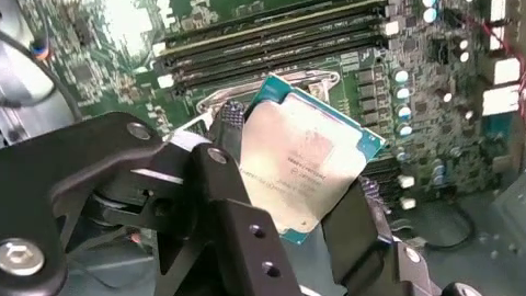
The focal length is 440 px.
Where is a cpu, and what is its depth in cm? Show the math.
Location: (302, 168)
Edges: (242, 132), (344, 193)
Size in the image = √((344 - 242)² + (193 - 132)²) = 119 px
Real size ≈ 4.1 cm
Depth = focal length × real size / size in the image = 440 × 4.1 / 119 = 15.2 cm
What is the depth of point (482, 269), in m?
0.282
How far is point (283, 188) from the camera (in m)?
0.150
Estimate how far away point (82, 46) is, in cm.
29.3
